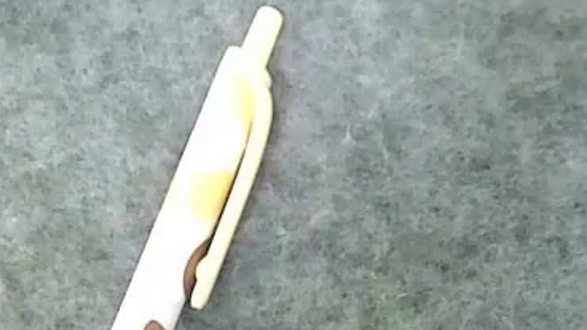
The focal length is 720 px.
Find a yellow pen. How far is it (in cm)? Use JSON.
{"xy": [200, 233], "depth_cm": 14.1}
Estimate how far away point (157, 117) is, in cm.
15.0
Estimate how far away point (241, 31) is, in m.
0.153
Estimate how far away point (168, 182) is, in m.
0.148
